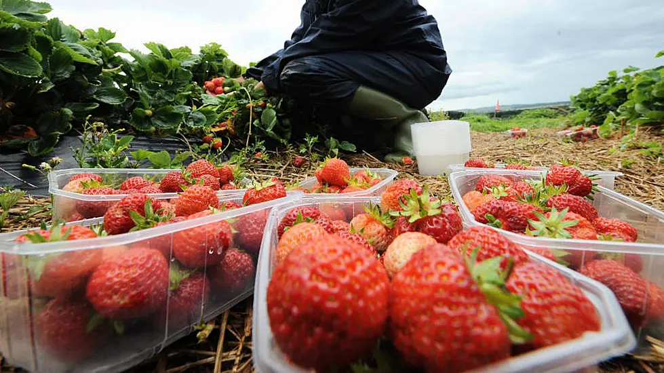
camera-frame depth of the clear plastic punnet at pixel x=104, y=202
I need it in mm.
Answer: 330
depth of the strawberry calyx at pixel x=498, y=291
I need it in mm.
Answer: 148
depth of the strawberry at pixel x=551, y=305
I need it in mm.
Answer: 160
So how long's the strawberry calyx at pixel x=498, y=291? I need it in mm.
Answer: 42
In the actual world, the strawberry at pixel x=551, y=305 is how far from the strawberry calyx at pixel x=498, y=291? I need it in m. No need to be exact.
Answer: 0.03
